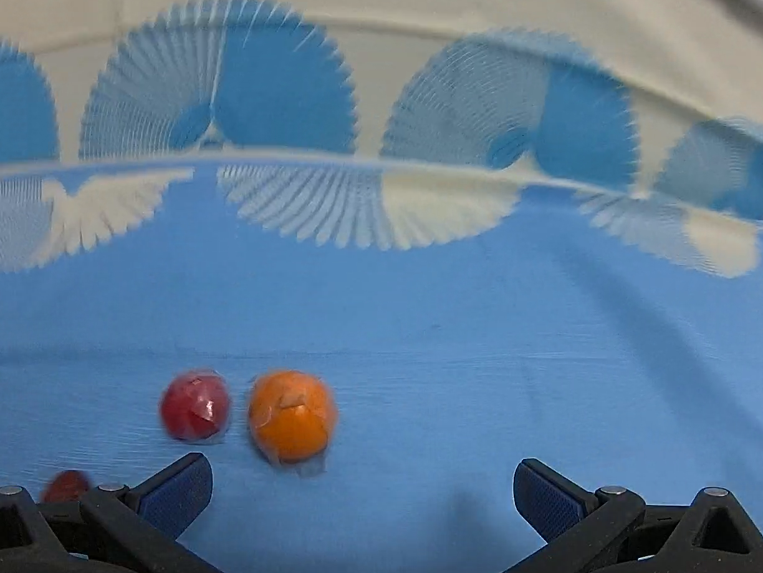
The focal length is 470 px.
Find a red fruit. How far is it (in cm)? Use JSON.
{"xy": [194, 407], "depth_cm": 18.6}
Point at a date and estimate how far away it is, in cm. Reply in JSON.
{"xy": [67, 486], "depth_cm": 15.2}
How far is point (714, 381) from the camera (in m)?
0.218
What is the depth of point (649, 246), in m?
0.333
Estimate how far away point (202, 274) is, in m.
0.285
